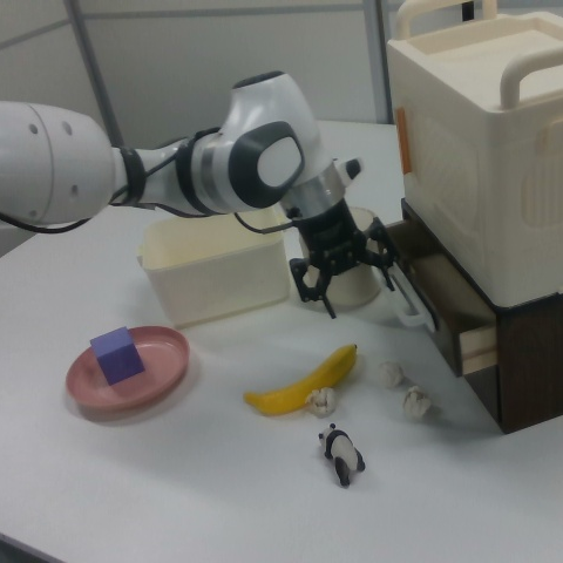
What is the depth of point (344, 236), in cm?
93.7
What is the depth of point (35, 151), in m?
0.593
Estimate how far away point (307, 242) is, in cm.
94.4
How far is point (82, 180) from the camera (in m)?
0.624
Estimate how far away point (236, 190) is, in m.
0.794
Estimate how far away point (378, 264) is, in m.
0.990
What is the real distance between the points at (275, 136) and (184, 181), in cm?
12.0
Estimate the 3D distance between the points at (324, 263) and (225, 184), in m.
0.221
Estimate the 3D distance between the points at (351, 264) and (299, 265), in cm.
7.1
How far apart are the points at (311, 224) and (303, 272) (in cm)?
8.3
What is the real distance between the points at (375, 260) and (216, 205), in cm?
25.0
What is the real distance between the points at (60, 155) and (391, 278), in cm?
51.1
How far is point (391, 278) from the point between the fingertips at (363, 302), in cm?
5.5
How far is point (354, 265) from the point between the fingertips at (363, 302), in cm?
6.7
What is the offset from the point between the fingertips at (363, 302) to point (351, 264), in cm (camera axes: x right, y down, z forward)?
-1.6, -5.3, -4.3
